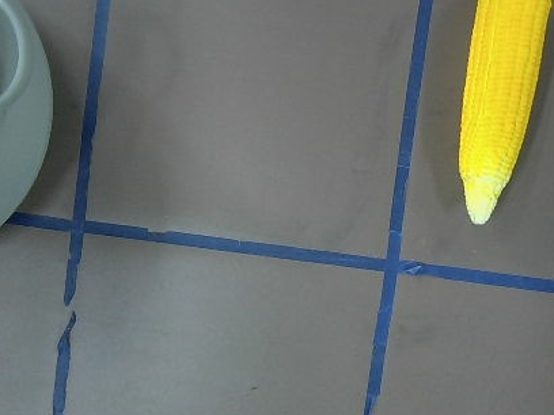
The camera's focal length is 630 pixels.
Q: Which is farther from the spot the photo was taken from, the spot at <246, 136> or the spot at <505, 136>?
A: the spot at <246, 136>
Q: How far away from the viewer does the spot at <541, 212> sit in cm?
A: 45.8 cm
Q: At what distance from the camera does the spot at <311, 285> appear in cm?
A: 48.1 cm
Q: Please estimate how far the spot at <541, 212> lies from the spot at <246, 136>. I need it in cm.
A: 22.9 cm
